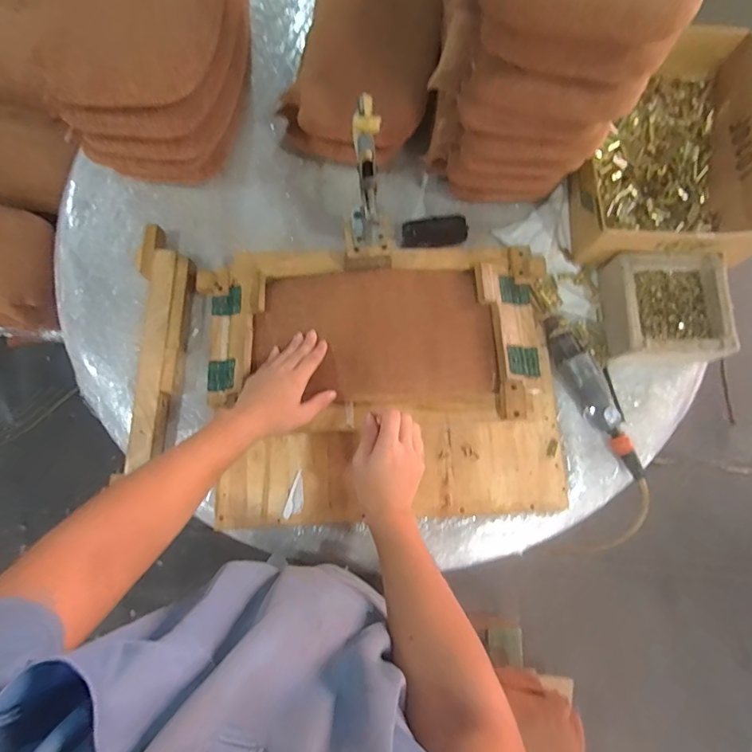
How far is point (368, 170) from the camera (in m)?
0.560
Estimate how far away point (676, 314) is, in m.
0.702
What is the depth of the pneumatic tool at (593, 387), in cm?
73.2
